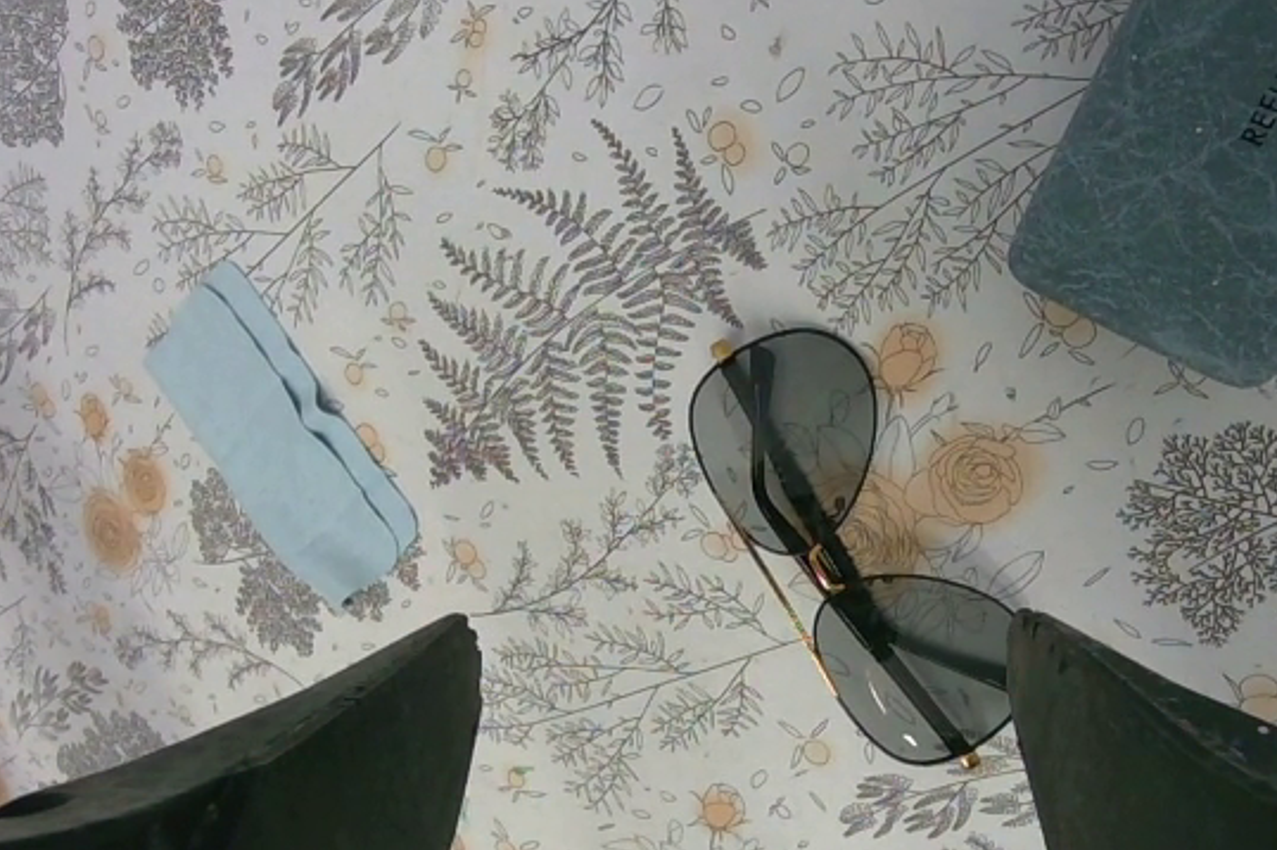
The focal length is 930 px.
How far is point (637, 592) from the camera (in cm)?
32.3
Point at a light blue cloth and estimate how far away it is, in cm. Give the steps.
Pixel: (321, 502)
Opposite edges: (183, 307), (376, 578)
Size in the image = √((376 - 183)² + (578 - 307)²) = 333 px
Physical size ≈ 13.7 cm
Depth = focal length × physical size / size in the image = 930 × 13.7 / 333 = 38.3 cm
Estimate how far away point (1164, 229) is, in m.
0.201
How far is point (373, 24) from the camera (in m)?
0.307
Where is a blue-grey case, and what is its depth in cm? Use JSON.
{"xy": [1275, 86], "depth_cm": 18.6}
